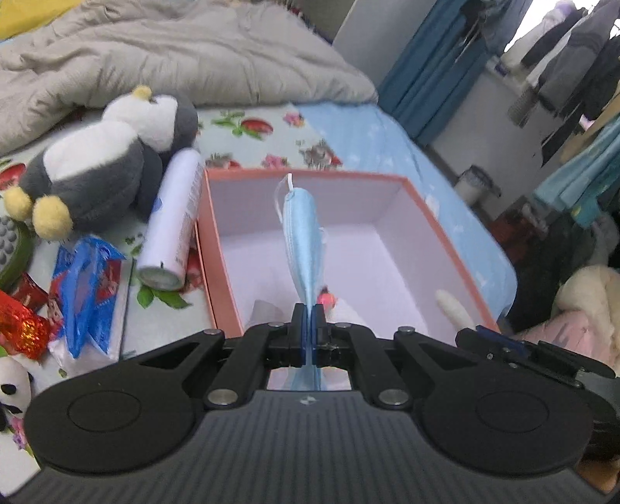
Is the distance from the camera to the white spray can at (x=173, y=221) smaller than the distance from the camera to the blue packet at (x=87, y=287)? Return a boolean.
False

Is the distance from the camera to the spot at (x=274, y=8) smaller than the distance from the camera to the grey penguin plush at (x=105, y=155)? Return a boolean.
False

Is the distance from the camera to the grey duvet at (x=174, y=50) smaller than the distance from the camera to the open pink box at (x=446, y=240)? Return a boolean.
False

Is the distance from the camera to the spot at (x=128, y=332) smaller than the distance from the camera to the spot at (x=216, y=41)? Return a boolean.
True

Is the distance from the camera to the spot at (x=96, y=229) smaller than the distance from the camera to the spot at (x=536, y=273)? Return a boolean.
True

